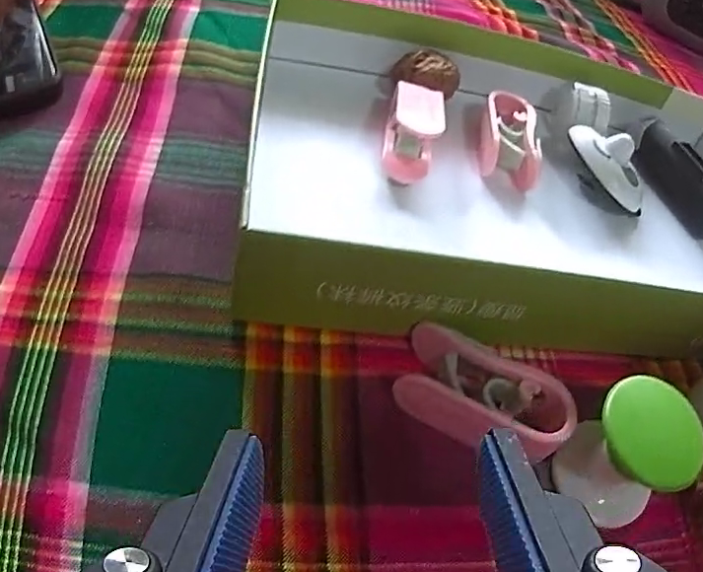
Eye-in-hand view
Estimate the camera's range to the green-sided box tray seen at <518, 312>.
about 6.5 inches

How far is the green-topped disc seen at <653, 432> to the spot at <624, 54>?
about 12.7 inches

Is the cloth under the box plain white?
No, the cloth is a colourful plaid with pink, green, yellow and dark stripes.

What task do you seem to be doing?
I seem to be picking up small items from the cloth and putting them in the box.

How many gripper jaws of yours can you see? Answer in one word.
Two

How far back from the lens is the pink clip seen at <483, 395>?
about 6.1 inches

